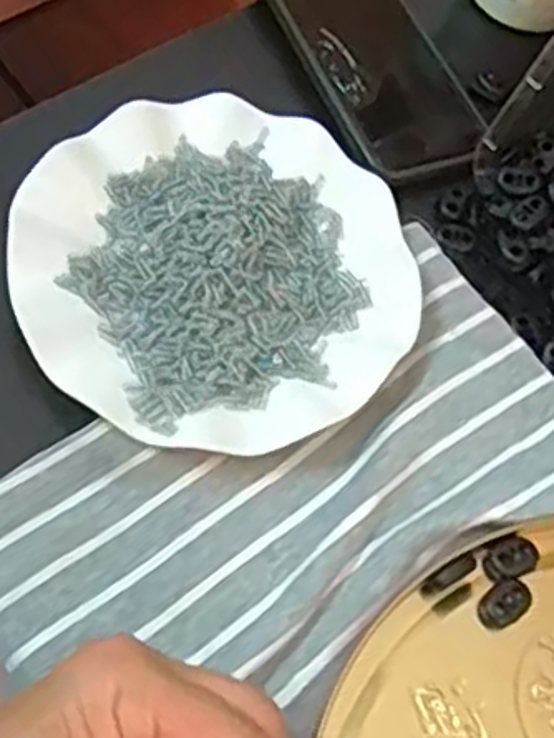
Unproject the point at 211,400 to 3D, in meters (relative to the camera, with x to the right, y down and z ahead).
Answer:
(-0.029, 0.013, 0.409)

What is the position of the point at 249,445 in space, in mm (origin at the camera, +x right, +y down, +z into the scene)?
(-12, 31, 407)

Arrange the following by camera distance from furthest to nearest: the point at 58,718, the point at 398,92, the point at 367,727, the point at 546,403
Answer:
the point at 398,92
the point at 546,403
the point at 367,727
the point at 58,718

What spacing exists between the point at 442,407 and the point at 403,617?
0.310ft

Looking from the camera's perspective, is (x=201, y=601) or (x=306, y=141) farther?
(x=306, y=141)

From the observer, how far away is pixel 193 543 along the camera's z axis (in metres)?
0.406

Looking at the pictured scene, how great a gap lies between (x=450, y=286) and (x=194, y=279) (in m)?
0.126

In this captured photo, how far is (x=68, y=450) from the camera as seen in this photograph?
40.2 cm

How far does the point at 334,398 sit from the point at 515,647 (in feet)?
0.390

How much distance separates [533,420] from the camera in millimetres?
453

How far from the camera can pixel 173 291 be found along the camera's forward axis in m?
0.432

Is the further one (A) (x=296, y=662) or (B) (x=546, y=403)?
(B) (x=546, y=403)

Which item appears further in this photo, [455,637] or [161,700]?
[455,637]

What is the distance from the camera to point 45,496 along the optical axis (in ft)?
1.306

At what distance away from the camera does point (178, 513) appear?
1.340ft

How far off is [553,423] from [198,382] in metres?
0.162

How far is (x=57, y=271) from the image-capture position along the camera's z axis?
0.429 m

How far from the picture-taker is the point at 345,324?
0.441m

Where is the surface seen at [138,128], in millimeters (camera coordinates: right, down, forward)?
(-69, -120, 457)

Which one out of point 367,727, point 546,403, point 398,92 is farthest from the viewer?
point 398,92

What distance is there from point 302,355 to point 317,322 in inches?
0.75

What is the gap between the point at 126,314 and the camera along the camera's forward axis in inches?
16.93

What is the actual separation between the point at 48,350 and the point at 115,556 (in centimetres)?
9.1
